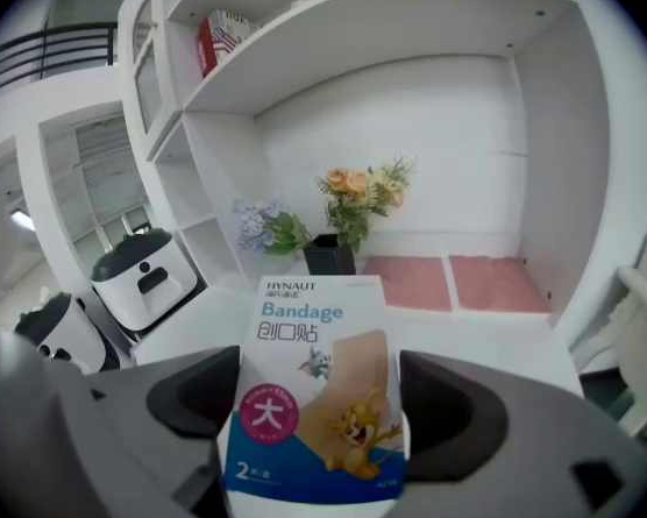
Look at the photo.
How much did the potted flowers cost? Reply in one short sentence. The photo doesn't show what the flowers cost.
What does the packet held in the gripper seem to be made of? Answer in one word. Cardboard
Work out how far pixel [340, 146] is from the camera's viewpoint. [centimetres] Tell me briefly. Approximately 41.6 cm.
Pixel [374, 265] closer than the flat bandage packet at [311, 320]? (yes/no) no
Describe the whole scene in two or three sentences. A gripper holds a bandage packet with cartoon characters on it in front of a white shelf unit. Behind it are orange and blue flowers with a dark pot and two pinkish-red squares on the white surface. To the left are a white appliance with a dark top and what looks like its reflection, and a red and white box sits on a shelf above.
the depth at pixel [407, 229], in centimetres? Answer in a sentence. It's roughly 45.0 cm from the lens.
